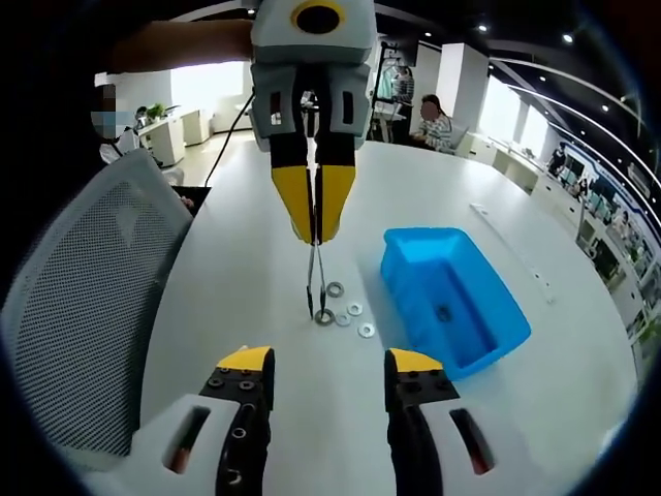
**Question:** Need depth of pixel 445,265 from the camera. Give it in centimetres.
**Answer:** 26.9 centimeters.

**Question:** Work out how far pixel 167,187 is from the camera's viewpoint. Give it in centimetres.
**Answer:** 25.7 centimeters.

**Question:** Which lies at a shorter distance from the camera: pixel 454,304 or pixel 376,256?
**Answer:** Pixel 454,304.

